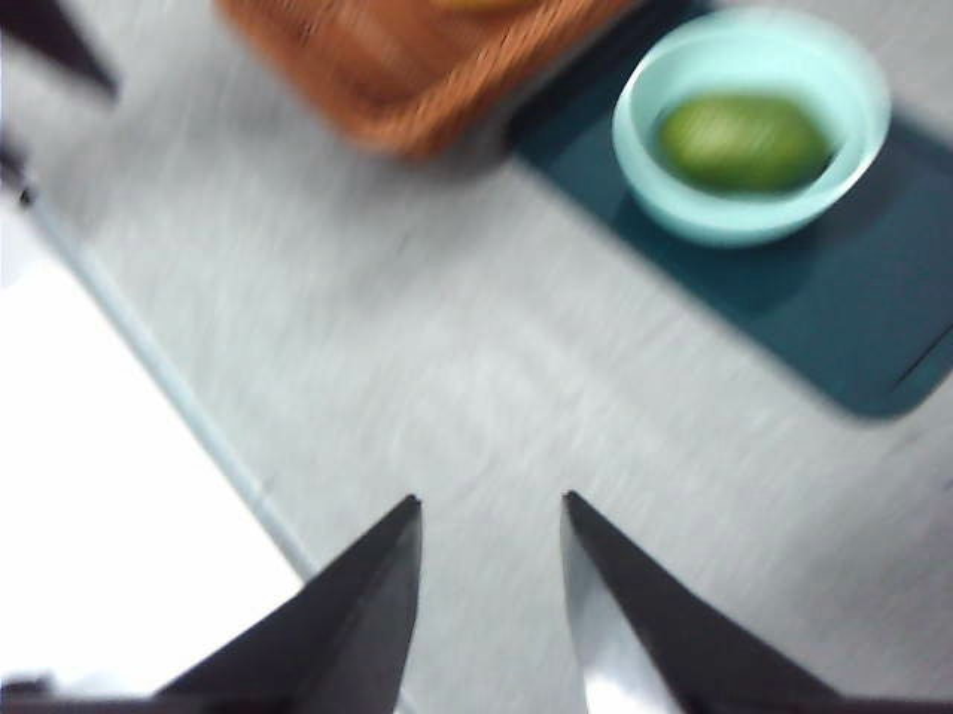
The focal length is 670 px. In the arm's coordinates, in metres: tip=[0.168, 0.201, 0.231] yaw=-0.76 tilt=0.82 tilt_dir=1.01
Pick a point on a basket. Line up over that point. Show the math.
Basket: at (420, 63)
Spot straight below the gripper: (577, 605)
Offset right in the picture ≈ -0.084 m
Offset up in the picture ≈ 0.327 m
Picture right, in the arm's axes = (cos(yaw), sin(yaw)) = (cos(-0.76), sin(-0.76)) = (0.725, -0.689)
Picture up, in the arm's axes = (-sin(yaw), cos(yaw)) = (0.689, 0.725)
Move = offset right * picture right + offset up * picture up = -0.084 * (0.725, -0.689) + 0.327 * (0.689, 0.725) = (0.164, 0.295) m
Goal = tip + move = (0.168, 0.201) + (0.164, 0.295) = (0.332, 0.496) m
Length of the move = sqrt(0.164^2 + 0.295^2) = 0.338 m
Lined up before the move (within 0.02 m)? 0.338 >= 0.02, so no
